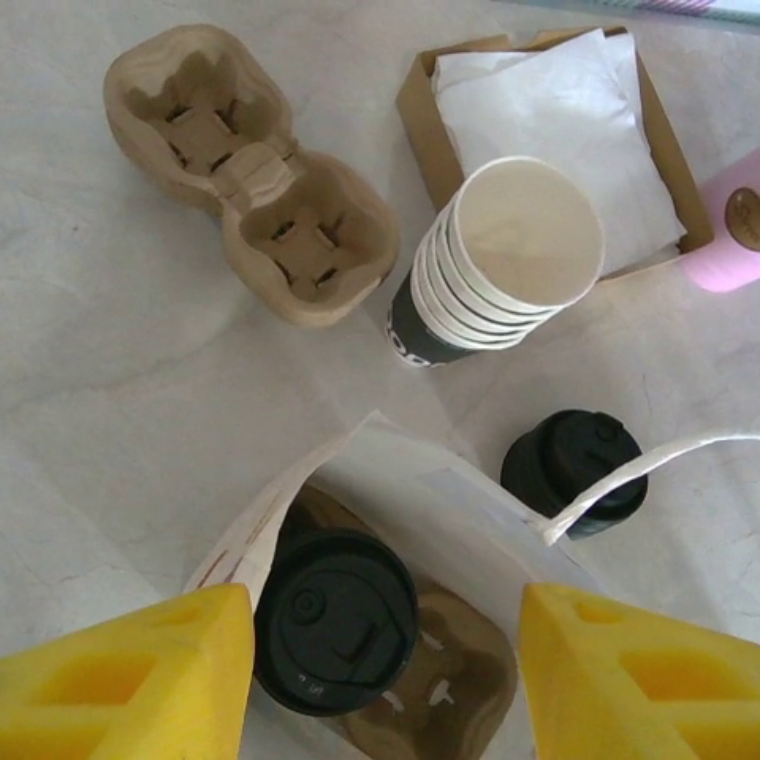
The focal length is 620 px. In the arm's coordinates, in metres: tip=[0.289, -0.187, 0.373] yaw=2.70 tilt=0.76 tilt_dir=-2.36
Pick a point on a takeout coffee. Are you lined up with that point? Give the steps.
Takeout coffee: pixel (334, 619)
Going straight down, the gripper lands at: (219, 561)
Error right in the picture ≈ 0.044 m
Error up in the picture ≈ -0.023 m
Picture right, in the arm's axes = (cos(yaw), sin(yaw)) = (cos(2.70), sin(2.70)) = (-0.904, 0.427)
Picture up, in the arm's axes = (-sin(yaw), cos(yaw)) = (-0.427, -0.904)
Move = error right × picture right + error up × picture up = 0.044 × (-0.904, 0.427) + (-0.023) × (-0.427, -0.904) = (-0.030, 0.040) m
Target = tip + move = (0.289, -0.187) + (-0.030, 0.040) = (0.259, -0.147) m
Length of the move = √((-0.030)² + 0.040²) = 0.050 m
Lined up (within 0.02 m)? 0.050 ≥ 0.02, so no
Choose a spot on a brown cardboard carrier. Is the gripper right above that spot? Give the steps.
Brown cardboard carrier: pixel (445, 697)
Going straight down, the gripper lands at: (219, 561)
Error right in the picture ≈ 0.156 m
Error up in the picture ≈ -0.093 m
Picture right, in the arm's axes = (cos(yaw), sin(yaw)) = (cos(2.70), sin(2.70)) = (-0.904, 0.427)
Picture up, in the arm's axes = (-sin(yaw), cos(yaw)) = (-0.427, -0.904)
Move = error right × picture right + error up × picture up = 0.156 × (-0.904, 0.427) + (-0.093) × (-0.427, -0.904) = (-0.101, 0.151) m
Target = tip + move = (0.289, -0.187) + (-0.101, 0.151) = (0.188, -0.036) m
Length of the move = √((-0.101)² + 0.151²) = 0.182 m
Lined up (within 0.02 m)? 0.182 ≥ 0.02, so no
